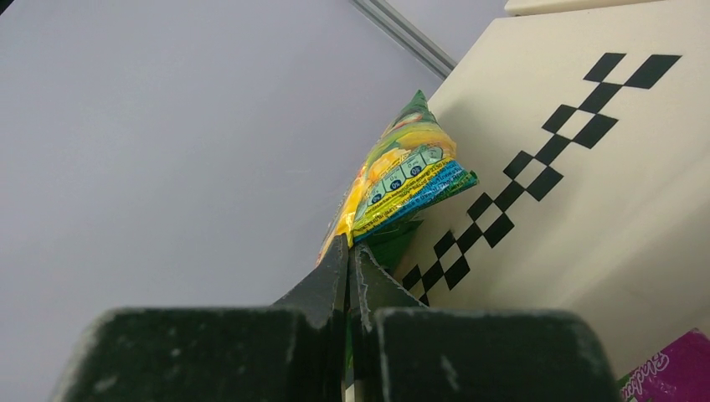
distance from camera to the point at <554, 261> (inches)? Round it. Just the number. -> 4
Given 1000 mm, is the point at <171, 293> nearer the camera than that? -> yes
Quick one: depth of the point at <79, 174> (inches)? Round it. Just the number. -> 22
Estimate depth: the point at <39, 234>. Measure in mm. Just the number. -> 533
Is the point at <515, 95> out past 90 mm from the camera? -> yes
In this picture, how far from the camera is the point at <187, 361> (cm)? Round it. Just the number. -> 3
